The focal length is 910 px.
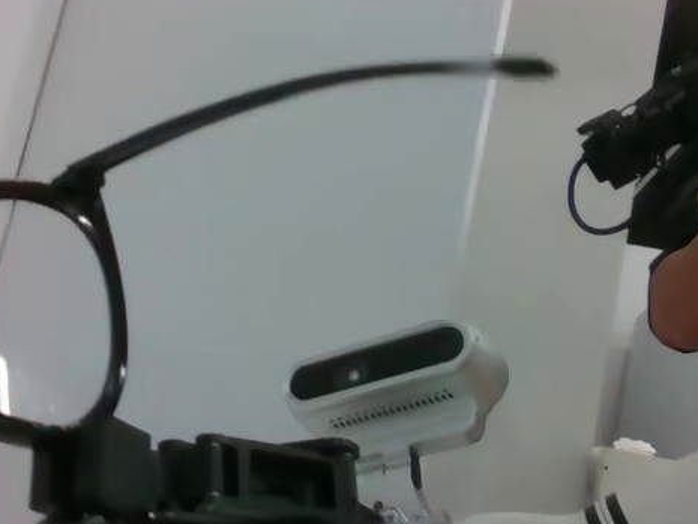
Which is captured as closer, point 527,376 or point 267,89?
point 267,89

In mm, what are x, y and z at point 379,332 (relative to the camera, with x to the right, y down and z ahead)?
(25, 59, 764)

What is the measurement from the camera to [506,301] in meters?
1.785

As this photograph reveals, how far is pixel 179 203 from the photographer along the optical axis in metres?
0.808

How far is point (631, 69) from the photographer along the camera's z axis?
1.847 metres

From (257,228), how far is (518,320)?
3.511 ft

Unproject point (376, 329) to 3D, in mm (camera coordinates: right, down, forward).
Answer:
(23, 57, 765)

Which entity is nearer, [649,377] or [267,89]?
[267,89]

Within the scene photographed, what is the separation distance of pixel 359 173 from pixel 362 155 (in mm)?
17

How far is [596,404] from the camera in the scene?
1.726 m

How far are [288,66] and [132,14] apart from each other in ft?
0.517

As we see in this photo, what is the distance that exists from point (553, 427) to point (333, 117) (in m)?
1.085

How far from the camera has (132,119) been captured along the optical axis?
0.833m

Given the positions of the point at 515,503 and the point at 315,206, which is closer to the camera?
the point at 315,206

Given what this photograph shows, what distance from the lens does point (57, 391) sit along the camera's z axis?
772 millimetres

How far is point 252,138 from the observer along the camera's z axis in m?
0.818

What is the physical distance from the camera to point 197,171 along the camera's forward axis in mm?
814
